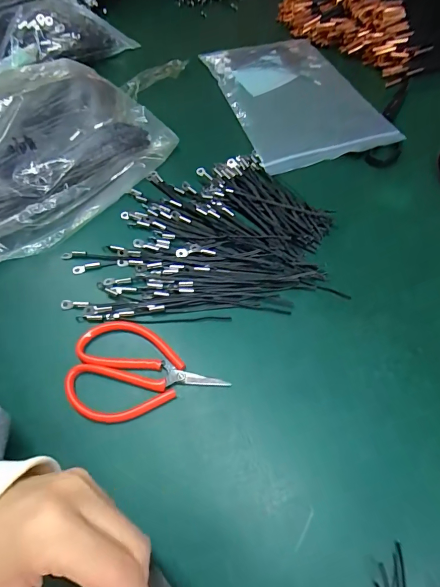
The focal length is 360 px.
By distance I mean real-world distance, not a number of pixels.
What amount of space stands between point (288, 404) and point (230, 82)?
38.4 cm

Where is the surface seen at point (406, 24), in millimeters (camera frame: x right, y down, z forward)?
(222, -321, 434)

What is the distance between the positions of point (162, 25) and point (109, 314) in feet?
1.563

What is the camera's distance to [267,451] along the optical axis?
0.250m

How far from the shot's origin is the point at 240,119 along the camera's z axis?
16.02 inches

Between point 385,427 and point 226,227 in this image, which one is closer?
point 385,427

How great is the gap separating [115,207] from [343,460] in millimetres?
291

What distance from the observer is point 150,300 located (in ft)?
0.992

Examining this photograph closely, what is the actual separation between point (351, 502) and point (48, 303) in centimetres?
26.8

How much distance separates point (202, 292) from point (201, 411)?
0.096m

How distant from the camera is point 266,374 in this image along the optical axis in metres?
0.275

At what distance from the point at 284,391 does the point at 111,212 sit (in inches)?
9.08

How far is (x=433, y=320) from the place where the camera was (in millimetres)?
295

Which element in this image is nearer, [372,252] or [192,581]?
[192,581]

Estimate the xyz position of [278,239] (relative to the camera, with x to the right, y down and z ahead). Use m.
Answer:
(0.052, -0.048, 0.323)

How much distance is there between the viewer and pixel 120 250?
0.325 meters

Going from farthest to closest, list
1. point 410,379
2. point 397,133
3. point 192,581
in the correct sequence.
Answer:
point 397,133
point 410,379
point 192,581

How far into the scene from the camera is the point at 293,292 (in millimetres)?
307

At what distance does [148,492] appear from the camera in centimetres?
23.8

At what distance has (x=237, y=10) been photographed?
0.580 m

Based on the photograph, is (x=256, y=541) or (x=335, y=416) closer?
(x=256, y=541)

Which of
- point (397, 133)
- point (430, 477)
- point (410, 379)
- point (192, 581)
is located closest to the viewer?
point (192, 581)

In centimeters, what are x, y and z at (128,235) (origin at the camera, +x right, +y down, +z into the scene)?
(-8.5, -5.4, 33.6)
